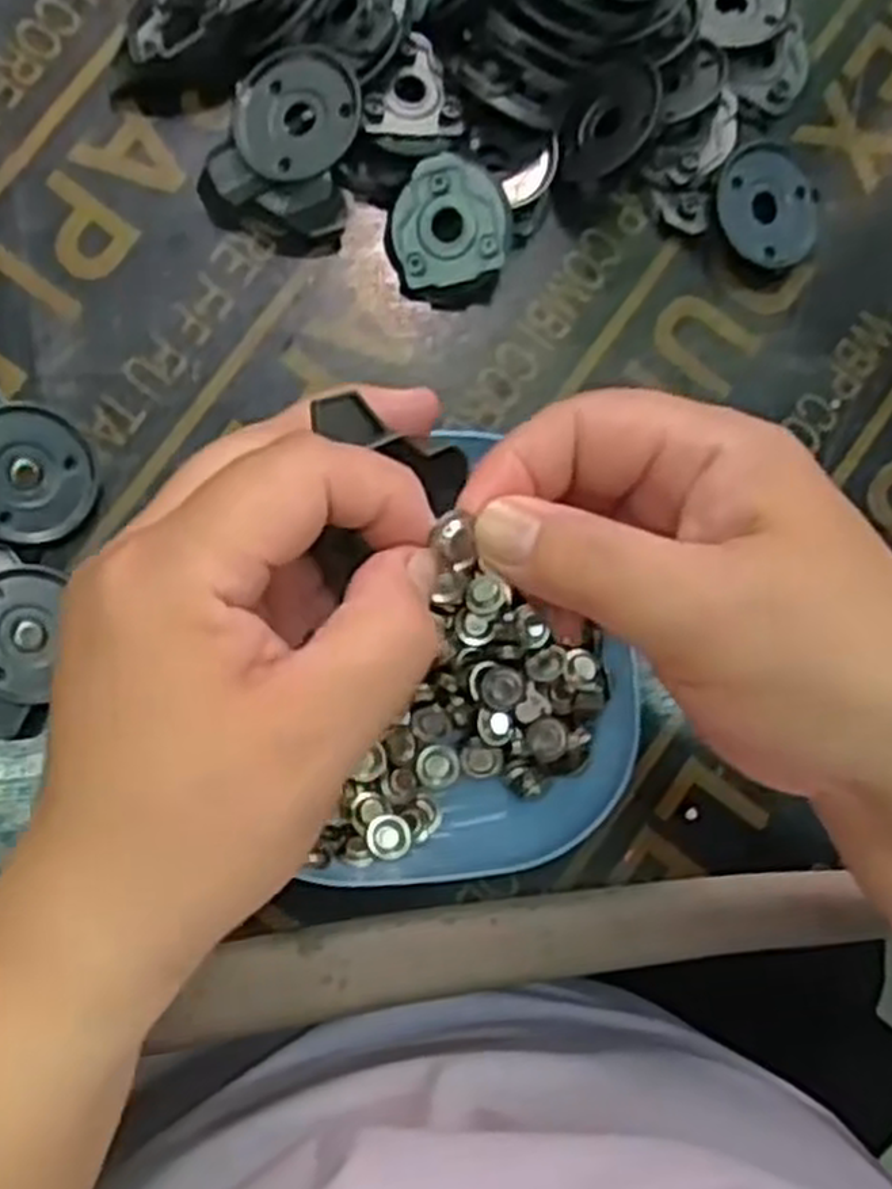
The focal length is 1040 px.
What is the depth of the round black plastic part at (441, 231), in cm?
35.9
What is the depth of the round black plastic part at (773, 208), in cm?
37.0
